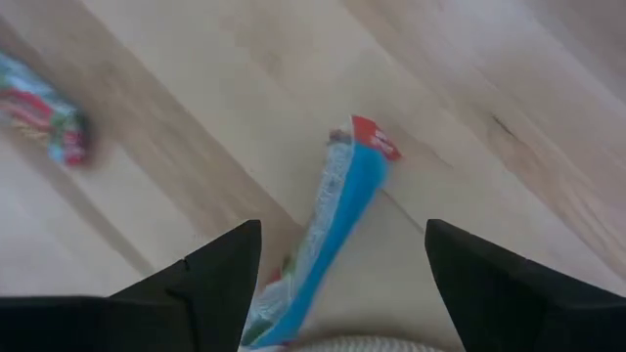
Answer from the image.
In terms of distance from the camera, by what margin does the surface at (159, 66) exceed the surface at (454, 294)? A rough figure will do. Don't use digits.
=> three inches
If I drew a straight line from the surface at (322, 65) to the blue-wrapped granola bar @ (336, 220), how long would it be? A rough figure will do. Don't use digits.
=> three inches
Compute the norm of the vector from the surface at (194, 227) to the surface at (454, 294). A rough figure will do. Don't use digits.
=> six inches
